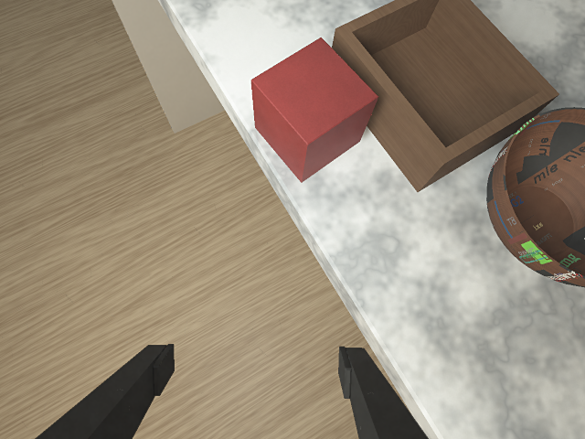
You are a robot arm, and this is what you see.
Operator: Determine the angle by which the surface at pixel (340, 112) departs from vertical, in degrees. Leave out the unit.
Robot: 90
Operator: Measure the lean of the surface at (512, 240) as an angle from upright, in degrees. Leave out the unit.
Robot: 9
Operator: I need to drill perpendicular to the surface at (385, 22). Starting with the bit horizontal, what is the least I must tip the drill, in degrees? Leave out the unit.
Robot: 0
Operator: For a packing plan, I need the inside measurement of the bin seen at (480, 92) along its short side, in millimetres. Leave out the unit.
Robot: 73
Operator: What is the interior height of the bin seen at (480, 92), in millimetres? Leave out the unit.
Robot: 33
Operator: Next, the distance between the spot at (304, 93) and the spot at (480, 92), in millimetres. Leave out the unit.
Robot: 134
